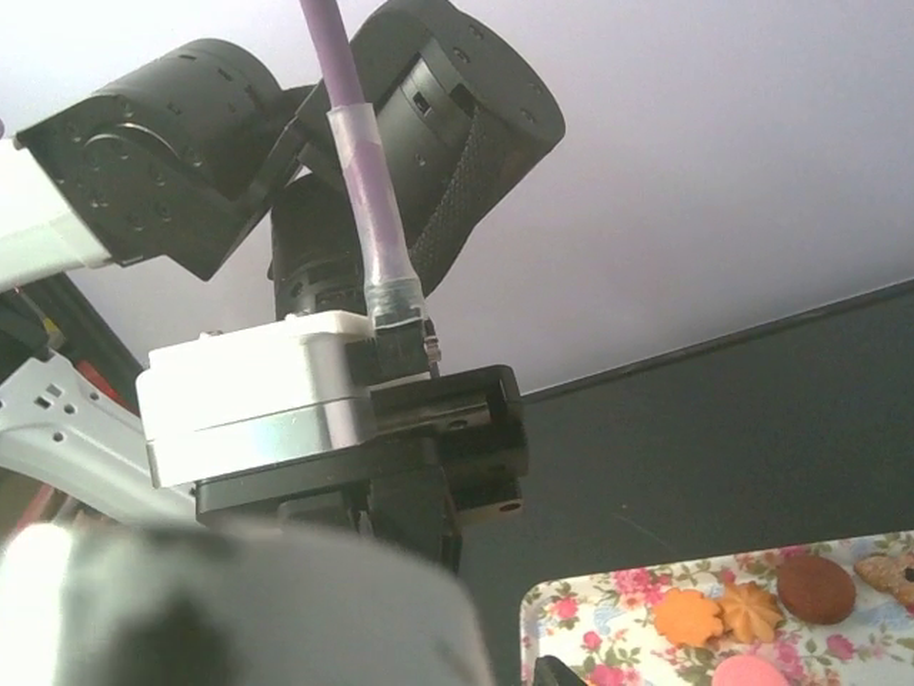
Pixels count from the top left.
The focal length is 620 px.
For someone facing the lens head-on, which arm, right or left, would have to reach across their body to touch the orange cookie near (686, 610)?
Right
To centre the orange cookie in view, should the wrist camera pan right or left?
Right
